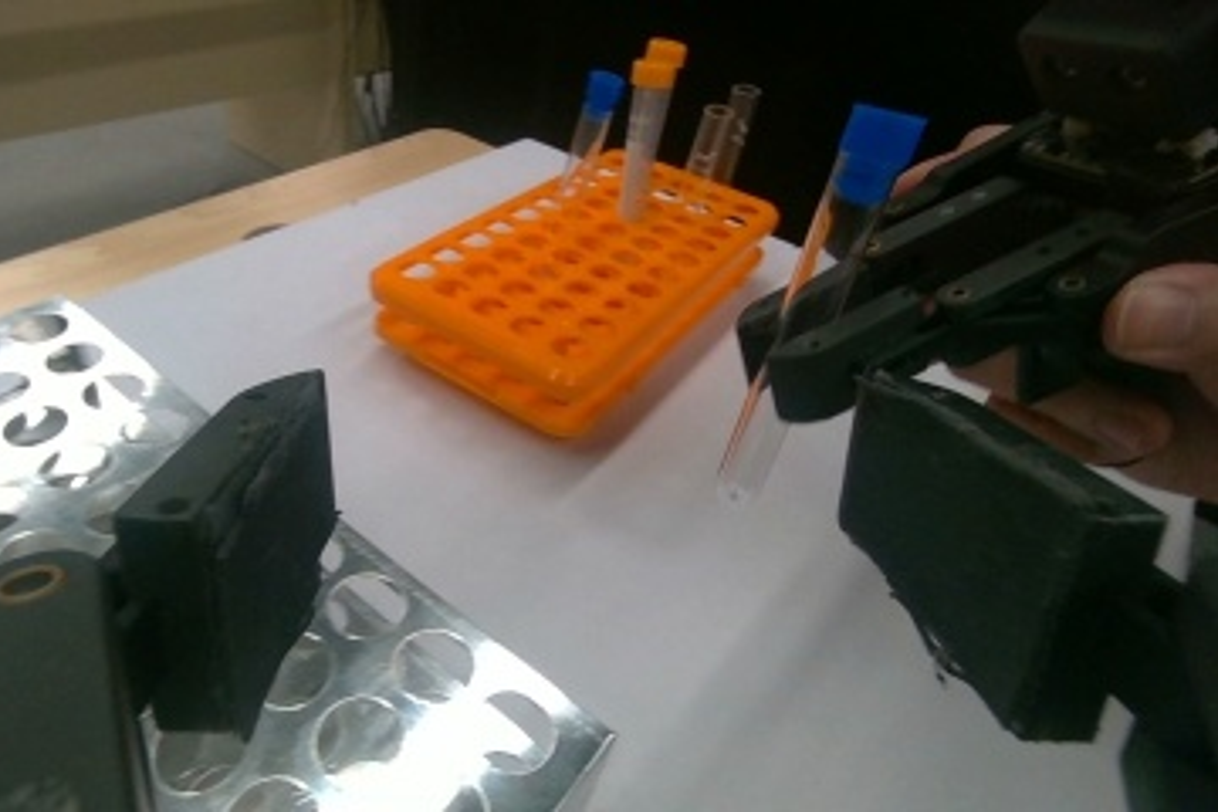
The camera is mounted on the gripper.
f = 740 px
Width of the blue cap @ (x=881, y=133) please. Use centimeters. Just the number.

1.6

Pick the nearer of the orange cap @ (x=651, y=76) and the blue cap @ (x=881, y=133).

blue cap

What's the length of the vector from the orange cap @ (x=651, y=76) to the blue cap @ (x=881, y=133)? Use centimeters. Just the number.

23.3

